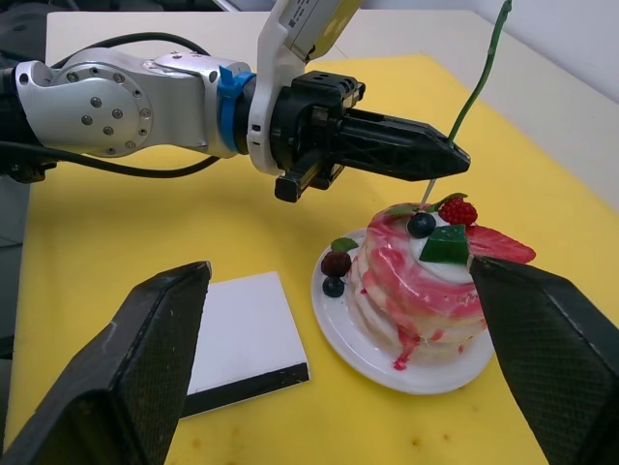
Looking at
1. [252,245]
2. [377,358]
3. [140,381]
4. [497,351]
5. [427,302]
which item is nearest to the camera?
[140,381]

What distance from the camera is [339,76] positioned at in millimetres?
224

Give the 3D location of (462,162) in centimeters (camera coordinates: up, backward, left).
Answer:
(3.7, -20.0, -8.3)

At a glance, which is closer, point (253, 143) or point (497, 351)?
point (497, 351)

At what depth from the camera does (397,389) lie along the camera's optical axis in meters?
0.210

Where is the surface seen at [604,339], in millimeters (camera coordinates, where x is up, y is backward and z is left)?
(-18, -62, -49)

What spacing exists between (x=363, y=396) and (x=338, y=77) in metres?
0.189

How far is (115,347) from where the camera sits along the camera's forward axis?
61 mm

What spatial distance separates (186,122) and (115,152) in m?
0.050

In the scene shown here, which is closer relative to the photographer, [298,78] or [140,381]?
[140,381]

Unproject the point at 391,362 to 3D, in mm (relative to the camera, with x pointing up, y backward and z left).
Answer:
(-75, -216, -48)

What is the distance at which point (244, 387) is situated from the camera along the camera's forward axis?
20.8 centimetres

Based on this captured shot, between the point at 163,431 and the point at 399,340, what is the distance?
157 millimetres

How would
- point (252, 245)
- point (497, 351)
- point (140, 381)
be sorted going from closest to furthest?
point (140, 381)
point (497, 351)
point (252, 245)

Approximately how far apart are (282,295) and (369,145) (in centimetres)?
11.0

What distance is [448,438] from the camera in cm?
21.5

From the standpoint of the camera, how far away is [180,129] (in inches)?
9.27

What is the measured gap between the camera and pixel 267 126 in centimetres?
21.0

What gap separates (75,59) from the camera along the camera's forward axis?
0.693 ft

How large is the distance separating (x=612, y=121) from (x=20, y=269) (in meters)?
0.733

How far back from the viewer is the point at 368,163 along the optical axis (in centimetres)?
21.5

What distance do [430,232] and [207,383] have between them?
0.471ft

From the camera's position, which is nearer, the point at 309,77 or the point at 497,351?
the point at 497,351
